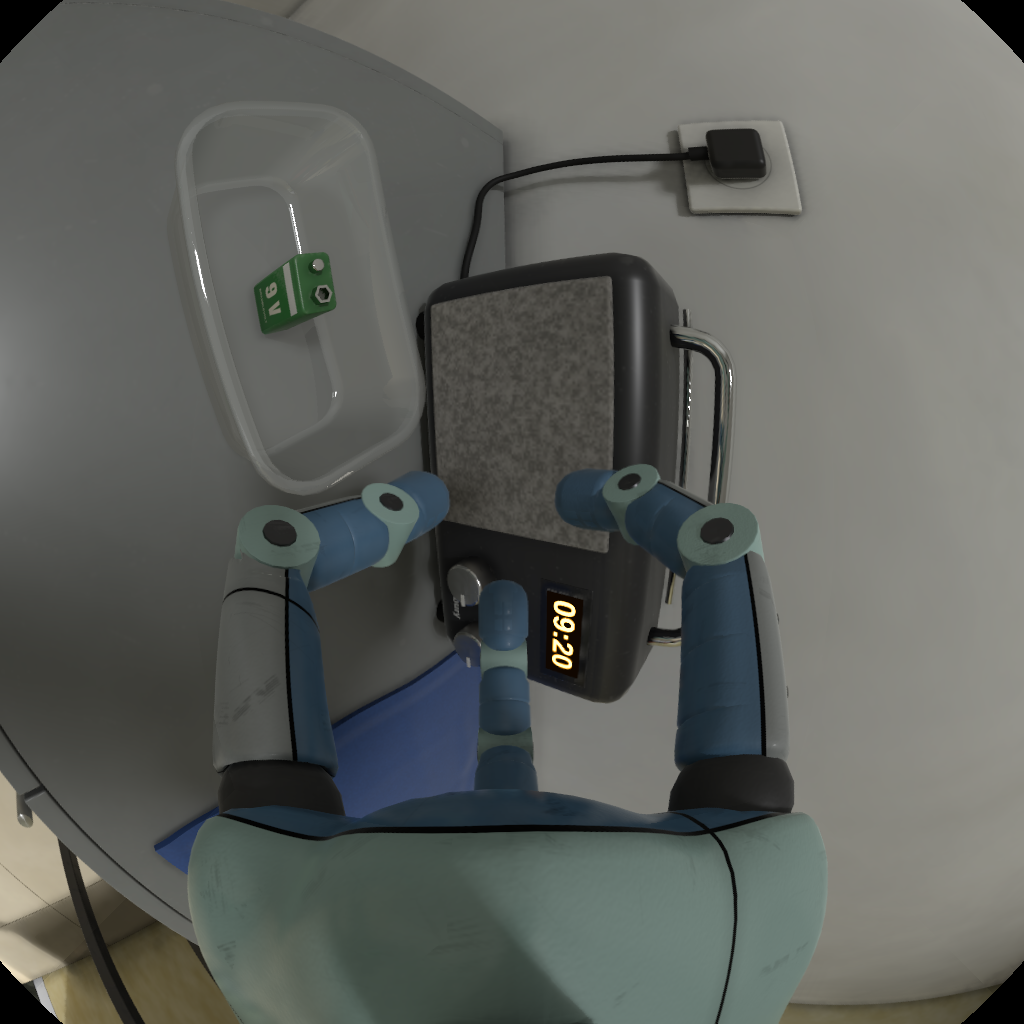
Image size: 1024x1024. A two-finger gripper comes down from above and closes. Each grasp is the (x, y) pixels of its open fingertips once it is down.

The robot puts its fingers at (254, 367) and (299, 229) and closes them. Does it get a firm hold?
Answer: Yes

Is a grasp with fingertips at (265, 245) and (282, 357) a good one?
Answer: Yes

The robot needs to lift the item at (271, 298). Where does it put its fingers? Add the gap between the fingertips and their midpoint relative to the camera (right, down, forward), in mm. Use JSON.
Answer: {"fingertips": [[271, 251], [306, 342]], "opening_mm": 48, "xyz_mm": [-100, -97, 148]}

